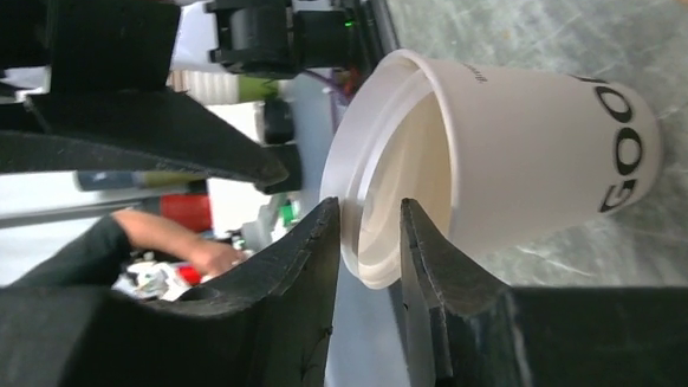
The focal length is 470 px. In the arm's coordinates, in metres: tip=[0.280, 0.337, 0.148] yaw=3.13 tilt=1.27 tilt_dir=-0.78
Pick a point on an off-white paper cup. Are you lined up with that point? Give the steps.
Off-white paper cup: pixel (544, 166)
Spot straight below the gripper: (635, 178)
Offset right in the image ≈ 0.014 m (as if seen from straight overhead; perspective puts the point's pixel left of the landing spot)
Offset up in the image ≈ 0.011 m
Image right, in the arm's axes = (cos(yaw), sin(yaw)) = (cos(3.13), sin(3.13)) = (-1.000, 0.012)
Image up, in the arm's axes = (-sin(yaw), cos(yaw)) = (-0.012, -1.000)
Move = offset right × image right + offset up × image up = 0.014 × (-1.000, 0.012) + 0.011 × (-0.012, -1.000) = (-0.014, -0.011) m
Target = tip + move = (0.280, 0.337) + (-0.014, -0.011) = (0.266, 0.326) m
Distance to move = √((-0.014)² + (-0.011)²) = 0.018 m
Lined up (within 0.02 m)? 0.018 < 0.02, so yes
